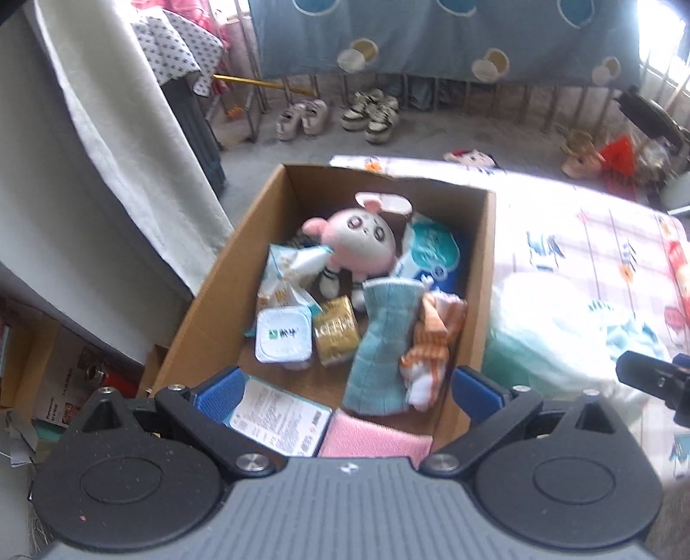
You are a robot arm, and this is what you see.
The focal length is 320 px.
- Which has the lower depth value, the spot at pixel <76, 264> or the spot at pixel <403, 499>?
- The spot at pixel <403, 499>.
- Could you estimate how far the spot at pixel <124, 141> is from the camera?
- 51.9 centimeters.
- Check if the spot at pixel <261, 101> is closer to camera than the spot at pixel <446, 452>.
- Nope.
